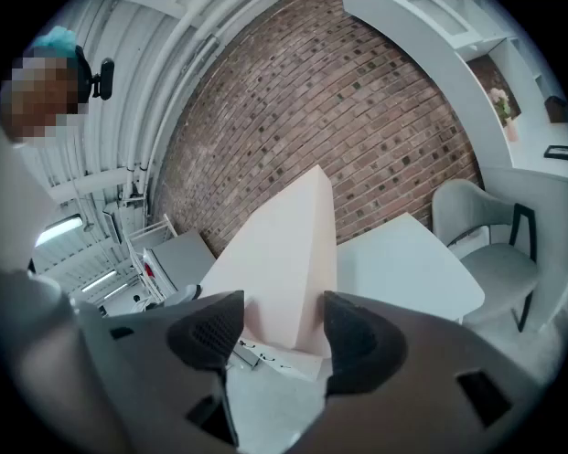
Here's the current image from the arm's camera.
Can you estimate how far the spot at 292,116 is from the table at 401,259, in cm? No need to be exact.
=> 89 centimeters
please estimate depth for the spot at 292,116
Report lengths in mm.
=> 670 millimeters
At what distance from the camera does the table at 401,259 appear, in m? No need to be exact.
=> 0.40 meters
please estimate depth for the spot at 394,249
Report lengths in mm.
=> 469 millimeters
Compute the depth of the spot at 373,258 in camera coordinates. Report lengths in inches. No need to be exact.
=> 20 inches
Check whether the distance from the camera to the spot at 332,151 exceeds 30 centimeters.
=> Yep
